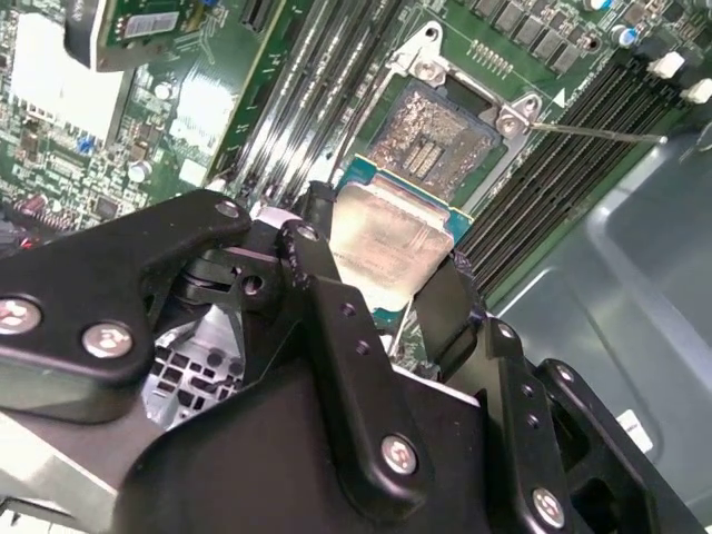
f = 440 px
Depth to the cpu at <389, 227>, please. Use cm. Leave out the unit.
14.2
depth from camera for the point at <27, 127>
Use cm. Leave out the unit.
21.7
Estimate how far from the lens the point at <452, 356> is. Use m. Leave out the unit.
0.124
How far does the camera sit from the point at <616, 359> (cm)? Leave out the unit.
17.7
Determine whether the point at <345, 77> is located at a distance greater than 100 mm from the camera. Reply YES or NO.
YES
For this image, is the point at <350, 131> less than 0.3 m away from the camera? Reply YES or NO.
YES
